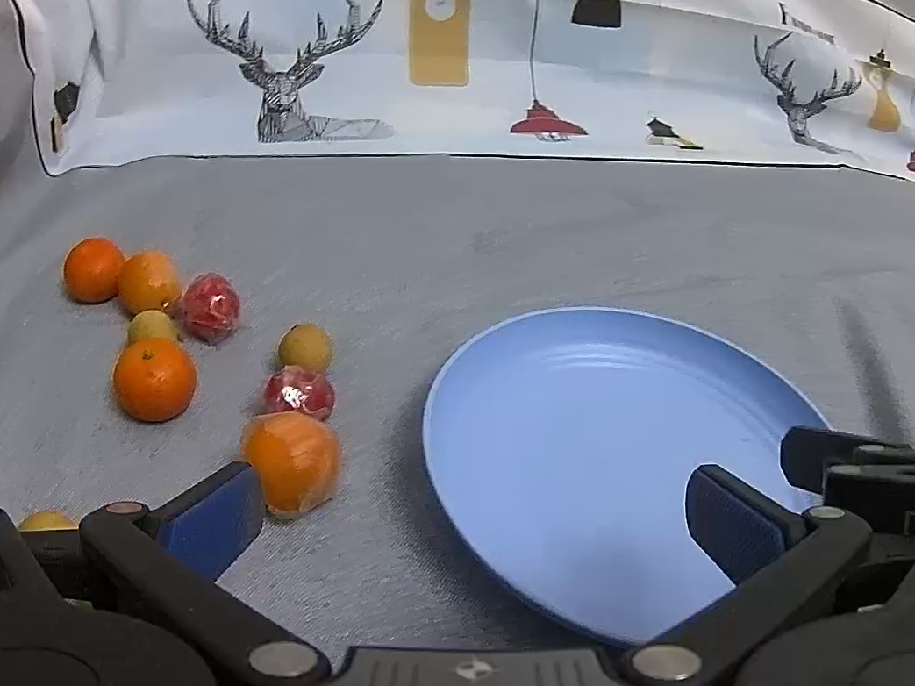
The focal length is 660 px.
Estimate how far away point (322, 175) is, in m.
0.489
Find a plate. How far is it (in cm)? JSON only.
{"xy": [568, 429], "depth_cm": 29.9}
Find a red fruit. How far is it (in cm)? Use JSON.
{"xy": [296, 389], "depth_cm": 26.8}
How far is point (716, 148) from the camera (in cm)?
66.4
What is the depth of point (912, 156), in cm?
80.1
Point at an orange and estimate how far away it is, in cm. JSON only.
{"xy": [296, 456], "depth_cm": 22.9}
